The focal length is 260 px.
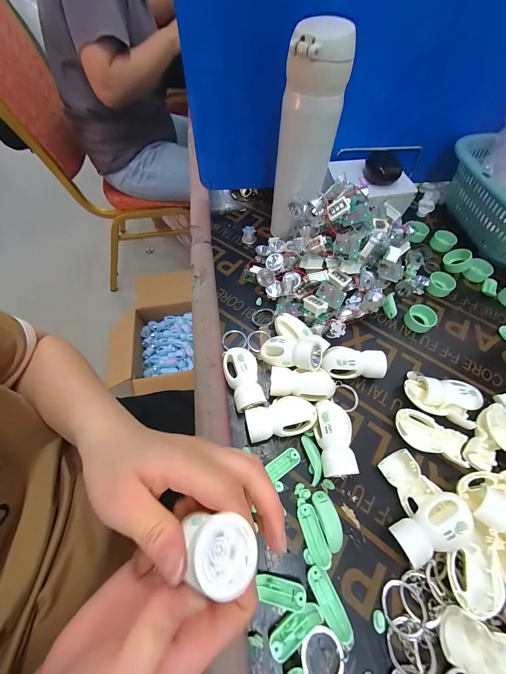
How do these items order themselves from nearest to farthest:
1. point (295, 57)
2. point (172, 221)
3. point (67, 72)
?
point (295, 57)
point (67, 72)
point (172, 221)

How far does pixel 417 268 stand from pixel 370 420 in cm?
23.9

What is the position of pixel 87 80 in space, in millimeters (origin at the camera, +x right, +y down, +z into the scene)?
(-409, -642, 627)

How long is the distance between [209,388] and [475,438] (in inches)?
10.32

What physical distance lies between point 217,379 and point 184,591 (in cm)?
16.2

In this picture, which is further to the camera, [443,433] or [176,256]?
[176,256]

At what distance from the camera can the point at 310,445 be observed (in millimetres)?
244

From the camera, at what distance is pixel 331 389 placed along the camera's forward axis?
259 mm

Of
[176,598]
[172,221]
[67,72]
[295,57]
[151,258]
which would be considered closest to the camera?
[176,598]

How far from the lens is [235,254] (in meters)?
0.382

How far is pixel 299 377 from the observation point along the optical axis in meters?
0.257

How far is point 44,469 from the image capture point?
265 mm

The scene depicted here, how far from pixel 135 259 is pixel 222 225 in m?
1.170

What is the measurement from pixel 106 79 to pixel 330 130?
2.252 feet

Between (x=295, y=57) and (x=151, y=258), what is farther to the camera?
(x=151, y=258)

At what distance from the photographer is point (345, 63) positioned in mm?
220

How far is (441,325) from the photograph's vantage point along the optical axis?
12.70 inches

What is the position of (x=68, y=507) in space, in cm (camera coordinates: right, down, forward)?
(-18.4, 17.0, 27.3)

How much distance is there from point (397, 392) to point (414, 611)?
0.171m

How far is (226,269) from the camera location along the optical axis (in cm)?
36.5

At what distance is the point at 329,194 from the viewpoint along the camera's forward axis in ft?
1.061

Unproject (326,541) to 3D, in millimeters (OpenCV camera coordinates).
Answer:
(61, 166, 214)
